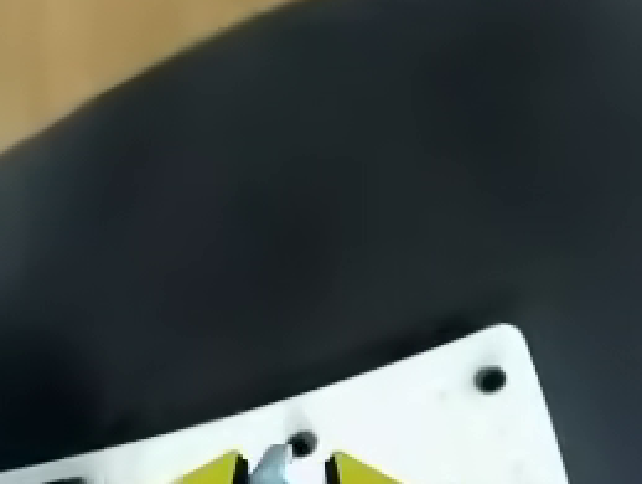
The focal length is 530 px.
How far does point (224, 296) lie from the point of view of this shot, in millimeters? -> 244 millimeters
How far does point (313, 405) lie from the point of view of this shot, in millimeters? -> 220 millimeters
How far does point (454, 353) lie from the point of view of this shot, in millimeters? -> 214 millimeters
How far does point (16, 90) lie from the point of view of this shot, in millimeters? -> 1321 millimeters
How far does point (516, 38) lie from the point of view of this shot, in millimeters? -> 247 millimeters
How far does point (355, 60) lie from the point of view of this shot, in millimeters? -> 259 millimeters
